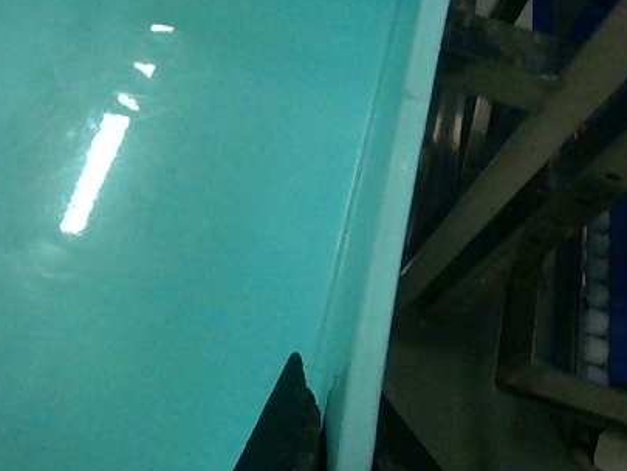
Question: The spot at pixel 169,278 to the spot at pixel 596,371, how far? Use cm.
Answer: approx 65.5 centimetres

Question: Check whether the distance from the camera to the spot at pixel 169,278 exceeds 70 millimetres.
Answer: yes

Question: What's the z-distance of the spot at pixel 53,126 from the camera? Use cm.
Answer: I'd estimate 19.0 centimetres.

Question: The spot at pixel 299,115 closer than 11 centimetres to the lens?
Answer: no

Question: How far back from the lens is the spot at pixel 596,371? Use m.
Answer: It's about 0.711 metres away.

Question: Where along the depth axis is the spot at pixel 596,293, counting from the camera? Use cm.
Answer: About 74.9 centimetres.

